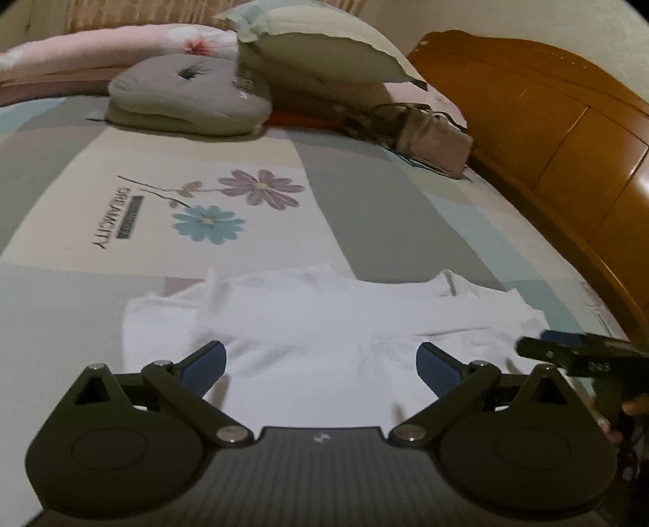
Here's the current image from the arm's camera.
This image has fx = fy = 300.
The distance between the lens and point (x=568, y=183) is 64.7 cm.
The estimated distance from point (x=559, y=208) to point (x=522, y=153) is 24.7 cm.
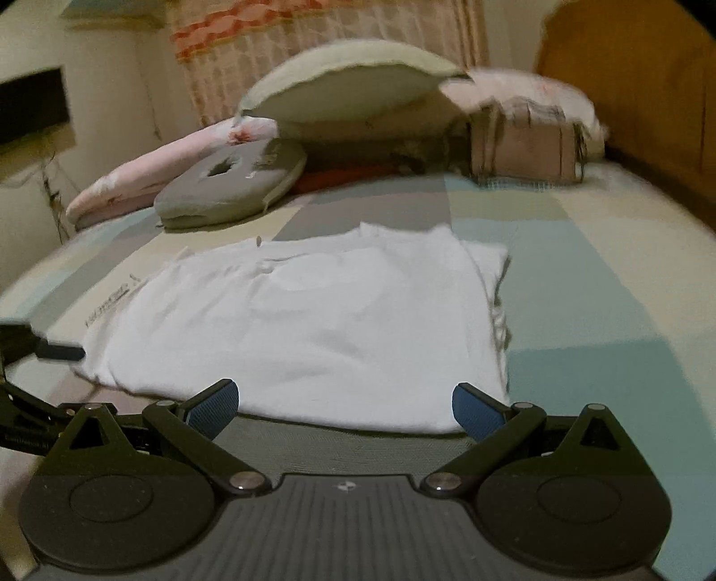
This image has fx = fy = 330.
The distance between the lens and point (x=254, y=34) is 178.9 cm.
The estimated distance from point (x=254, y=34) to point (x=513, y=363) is 270.7 cm.
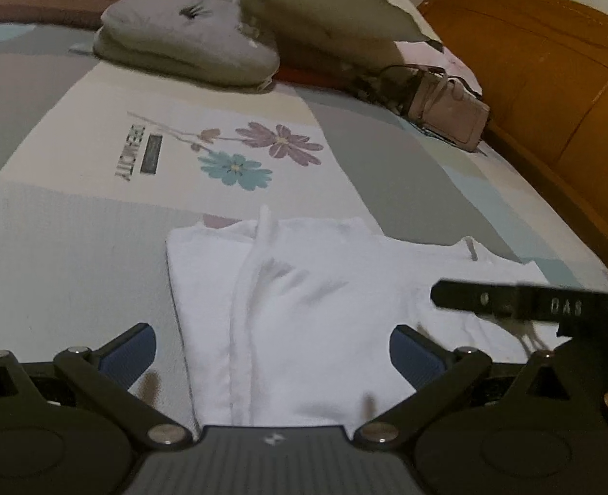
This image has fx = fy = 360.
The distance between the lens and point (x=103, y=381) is 7.2 cm.
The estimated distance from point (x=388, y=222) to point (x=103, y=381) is 32.8 cm.
